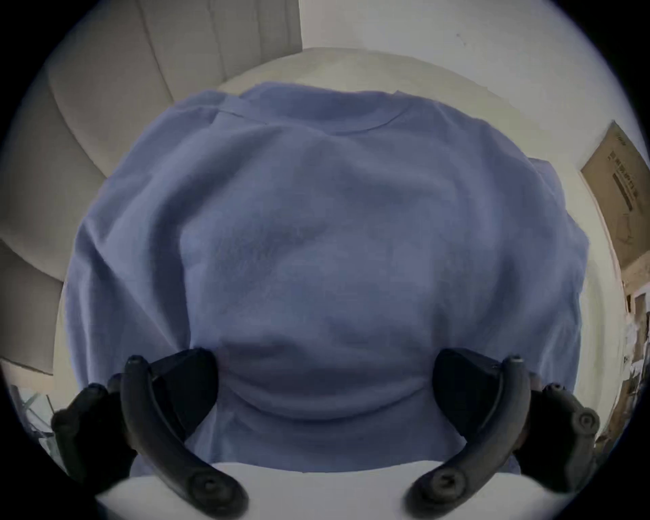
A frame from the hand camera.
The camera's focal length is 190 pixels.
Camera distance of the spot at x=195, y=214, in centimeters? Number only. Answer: 9.6
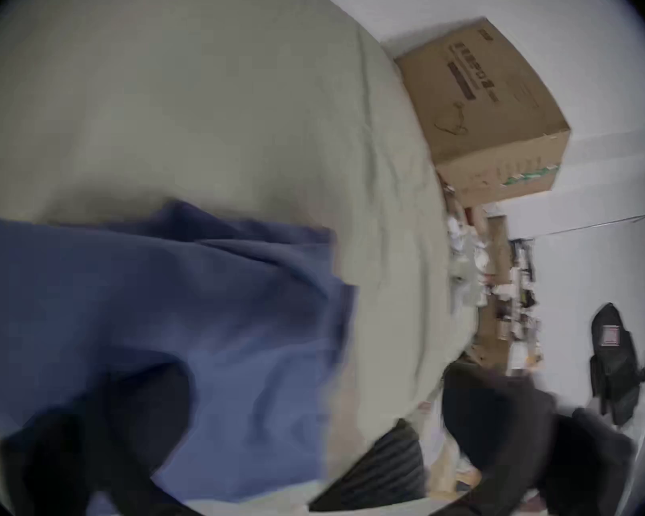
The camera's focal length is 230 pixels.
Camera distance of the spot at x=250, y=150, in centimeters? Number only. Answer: 15.8
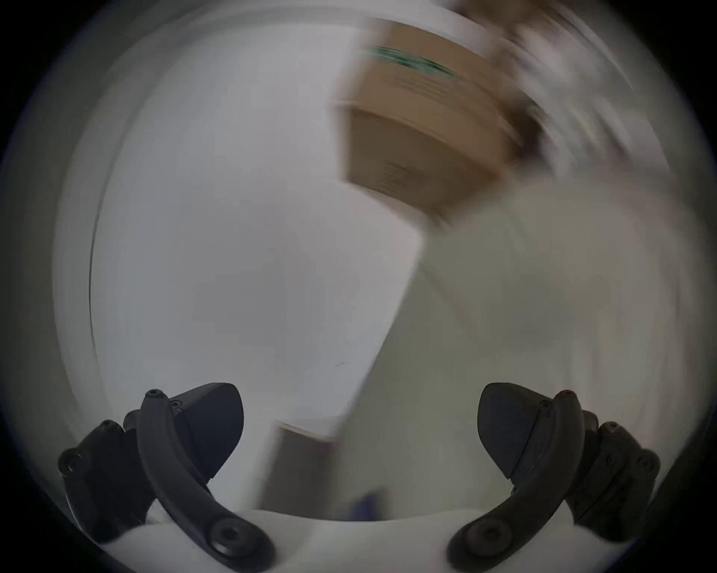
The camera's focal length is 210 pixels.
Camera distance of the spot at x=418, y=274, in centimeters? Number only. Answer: 104.0
